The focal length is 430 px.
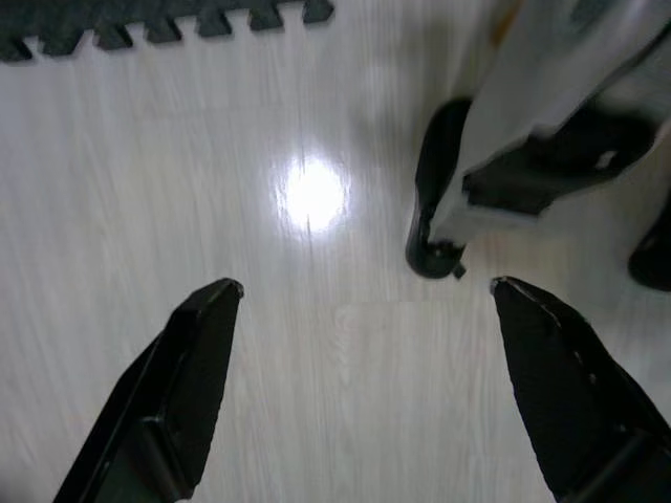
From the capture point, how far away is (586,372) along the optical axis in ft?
0.24

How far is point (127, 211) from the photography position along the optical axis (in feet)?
1.81

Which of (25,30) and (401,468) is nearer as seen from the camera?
(25,30)

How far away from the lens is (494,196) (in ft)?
0.90

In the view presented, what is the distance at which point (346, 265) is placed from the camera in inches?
21.70

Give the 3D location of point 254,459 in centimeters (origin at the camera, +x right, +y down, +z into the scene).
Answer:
(-12.8, 31.5, 64.1)

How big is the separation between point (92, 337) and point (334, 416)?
1.195 feet

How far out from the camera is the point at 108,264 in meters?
0.57

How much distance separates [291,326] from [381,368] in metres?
0.13

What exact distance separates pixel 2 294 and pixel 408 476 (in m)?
0.64

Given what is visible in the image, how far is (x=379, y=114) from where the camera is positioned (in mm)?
499

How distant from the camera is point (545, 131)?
18.8cm

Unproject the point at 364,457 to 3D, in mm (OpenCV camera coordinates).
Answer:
(36, 302, 622)

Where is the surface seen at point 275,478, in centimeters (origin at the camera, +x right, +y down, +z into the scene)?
(-9.7, 34.7, 64.7)

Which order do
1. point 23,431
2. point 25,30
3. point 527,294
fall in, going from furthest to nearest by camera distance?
point 23,431, point 25,30, point 527,294

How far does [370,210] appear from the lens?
20.91 inches

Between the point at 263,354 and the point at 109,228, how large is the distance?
265 mm

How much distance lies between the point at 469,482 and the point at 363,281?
1.121ft

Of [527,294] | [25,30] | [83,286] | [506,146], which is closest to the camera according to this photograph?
[527,294]

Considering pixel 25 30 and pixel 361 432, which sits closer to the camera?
pixel 25 30

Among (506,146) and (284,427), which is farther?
(284,427)

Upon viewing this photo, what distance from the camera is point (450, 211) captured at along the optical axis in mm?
334

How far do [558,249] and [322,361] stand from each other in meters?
0.34
